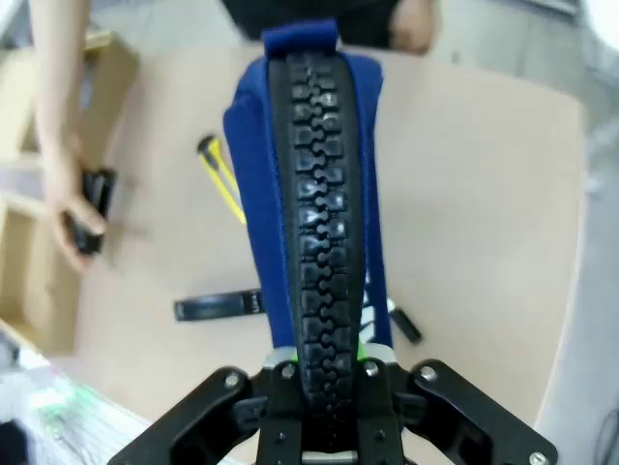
Question: Which of point (598, 369) and point (285, 118) is at the front, depth-wise?
Answer: point (285, 118)

Question: Distance of point (476, 70) from the lens in mm? Roughly is fine. Just the number.
Answer: 415

Question: Which has the larger distance to the camera, point (119, 291) or point (50, 47)?
Answer: point (119, 291)

